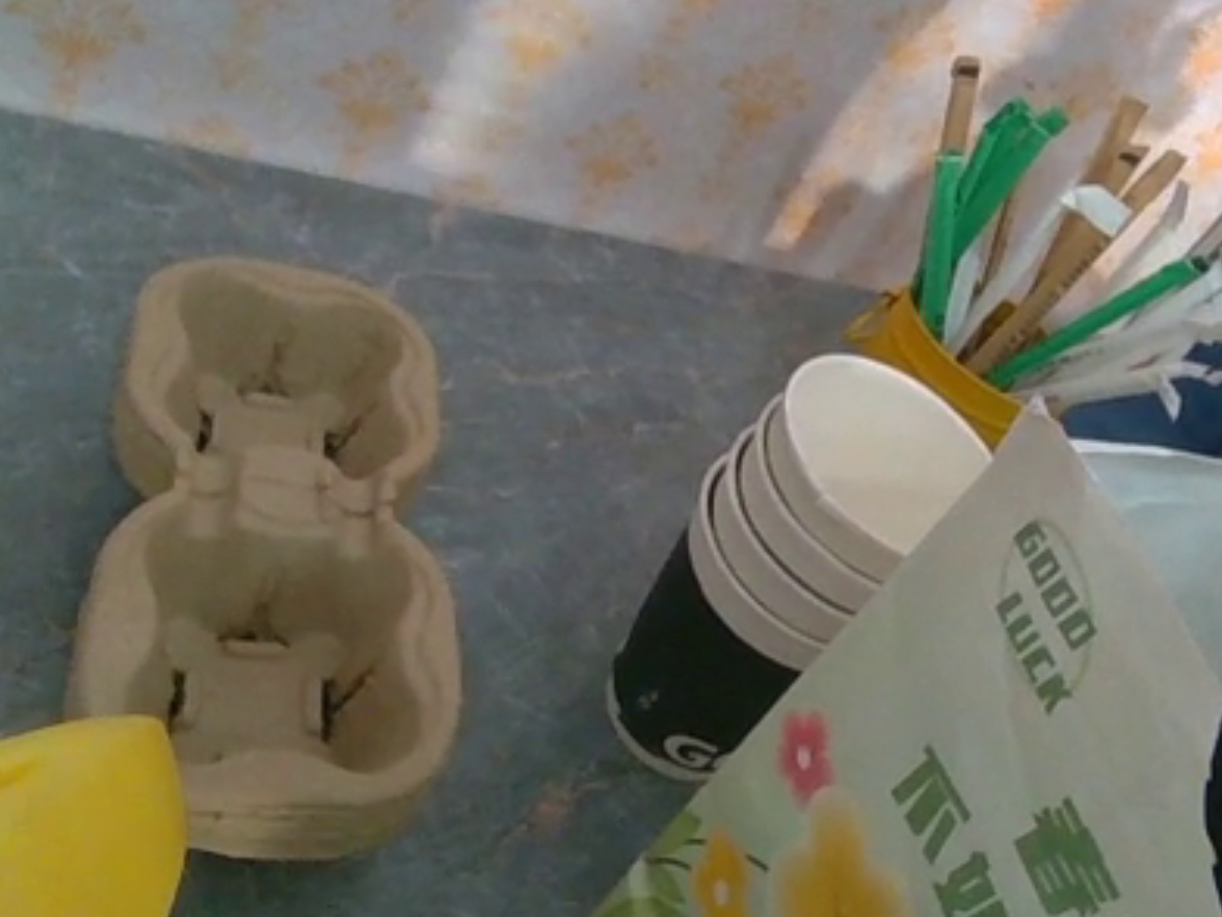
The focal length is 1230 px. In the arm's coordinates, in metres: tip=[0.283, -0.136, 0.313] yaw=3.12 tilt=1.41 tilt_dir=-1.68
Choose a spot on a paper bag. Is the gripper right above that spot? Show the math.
Paper bag: at (949, 859)
Where the gripper would land: below the picture
Error right in the picture ≈ 0.119 m
Error up in the picture ≈ 0.084 m
Picture right, in the arm's axes = (cos(yaw), sin(yaw)) = (cos(3.12), sin(3.12)) = (-1.000, 0.022)
Picture up, in the arm's axes = (-sin(yaw), cos(yaw)) = (-0.022, -1.000)
Move = error right × picture right + error up × picture up = 0.119 × (-1.000, 0.022) + 0.084 × (-0.022, -1.000) = (-0.121, -0.081) m
Goal = tip + move = (0.283, -0.136) + (-0.121, -0.081) = (0.162, -0.217) m
Length of the move = √((-0.121)² + (-0.081)²) = 0.146 m
Lined up (within 0.02 m)? 0.146 ≥ 0.02, so no
